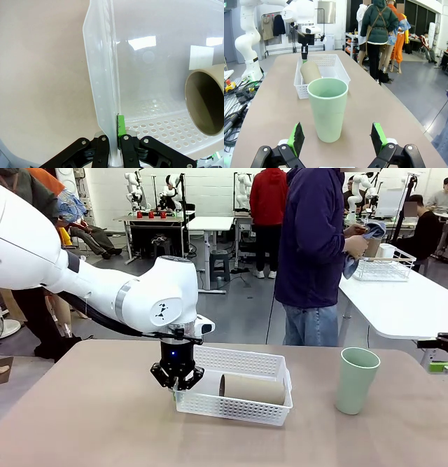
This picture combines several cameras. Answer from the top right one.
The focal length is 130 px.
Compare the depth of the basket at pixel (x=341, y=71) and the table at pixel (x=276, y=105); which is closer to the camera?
the table
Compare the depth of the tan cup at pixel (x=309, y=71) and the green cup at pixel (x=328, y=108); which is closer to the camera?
the green cup
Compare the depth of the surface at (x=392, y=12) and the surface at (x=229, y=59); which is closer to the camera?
the surface at (x=392, y=12)
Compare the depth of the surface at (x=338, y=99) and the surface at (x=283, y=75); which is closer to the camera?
the surface at (x=338, y=99)
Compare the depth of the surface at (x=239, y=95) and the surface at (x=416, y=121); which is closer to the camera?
the surface at (x=239, y=95)
